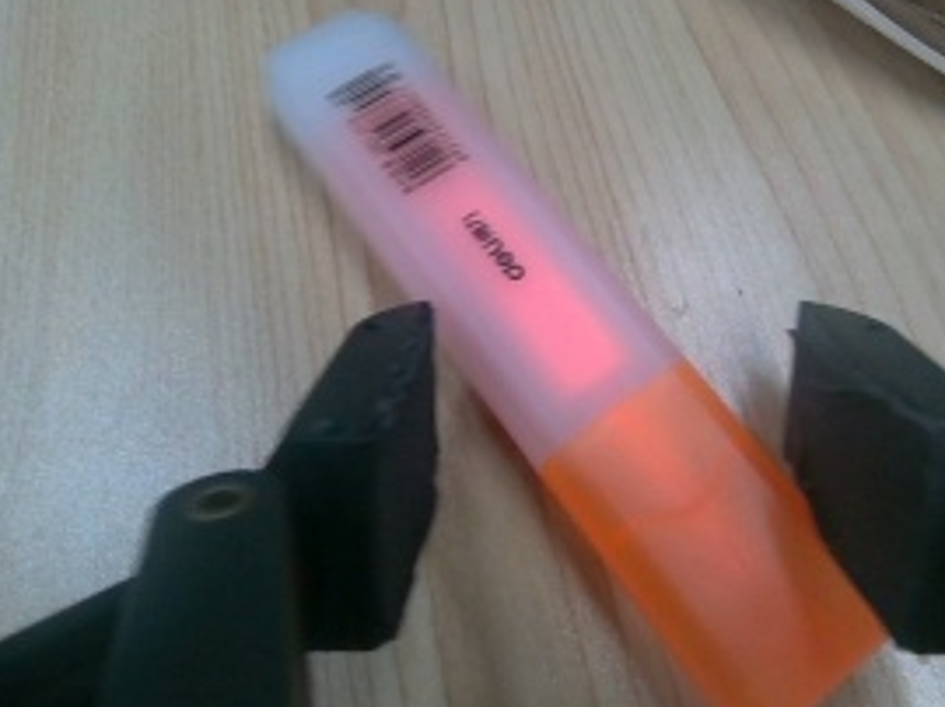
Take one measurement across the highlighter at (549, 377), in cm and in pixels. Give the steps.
True span ≈ 2.4 cm
Edge pixels: (498, 415), (642, 309)
Apparent span = √((642 - 498)² + (415 - 309)²) = 179 px
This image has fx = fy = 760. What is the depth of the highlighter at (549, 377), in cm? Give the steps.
Depth = focal length × true span / apparent span = 760 × 2.4 / 179 = 10.2 cm
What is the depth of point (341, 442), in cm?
6.5
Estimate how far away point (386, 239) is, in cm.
11.2
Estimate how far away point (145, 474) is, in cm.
10.7
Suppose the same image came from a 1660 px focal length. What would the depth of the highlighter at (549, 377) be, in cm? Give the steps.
Depth = focal length × true span / apparent span = 1660 × 2.4 / 179 = 22.3 cm
